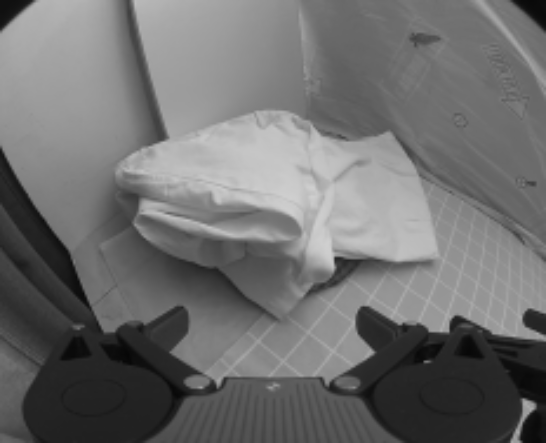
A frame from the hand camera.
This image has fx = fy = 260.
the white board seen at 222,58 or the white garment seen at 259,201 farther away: white board
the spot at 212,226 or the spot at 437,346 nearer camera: spot at 437,346
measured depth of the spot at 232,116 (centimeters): 45
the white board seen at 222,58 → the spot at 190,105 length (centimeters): 11
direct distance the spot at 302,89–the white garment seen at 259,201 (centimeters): 48
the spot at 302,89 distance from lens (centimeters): 54
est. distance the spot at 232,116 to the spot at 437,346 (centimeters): 50
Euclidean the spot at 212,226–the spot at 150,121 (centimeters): 29
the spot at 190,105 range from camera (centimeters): 37
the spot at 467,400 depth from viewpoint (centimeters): 4
